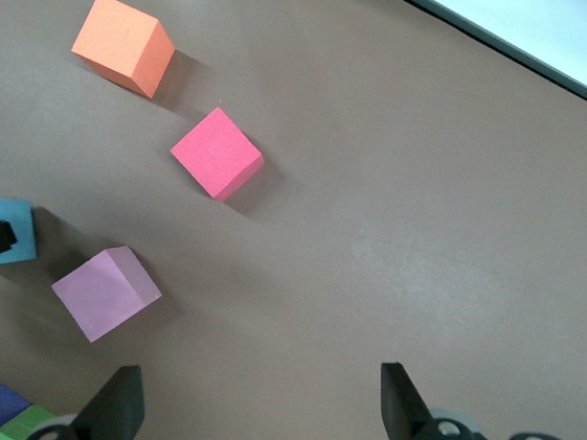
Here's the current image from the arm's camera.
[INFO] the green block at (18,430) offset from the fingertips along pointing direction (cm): 19.4
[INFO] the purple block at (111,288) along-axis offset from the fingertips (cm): 19.8
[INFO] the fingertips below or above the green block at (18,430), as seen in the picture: above
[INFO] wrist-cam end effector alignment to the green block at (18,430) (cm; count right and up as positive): [-23.9, -15.6]
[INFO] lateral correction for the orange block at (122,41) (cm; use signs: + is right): -13.7
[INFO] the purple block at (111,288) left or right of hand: left
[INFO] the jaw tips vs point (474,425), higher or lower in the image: higher
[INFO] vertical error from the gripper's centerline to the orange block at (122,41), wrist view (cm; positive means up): +20.0
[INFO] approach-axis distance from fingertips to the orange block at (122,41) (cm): 22.5
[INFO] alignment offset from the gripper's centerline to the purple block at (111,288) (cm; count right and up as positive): [-14.7, -2.2]
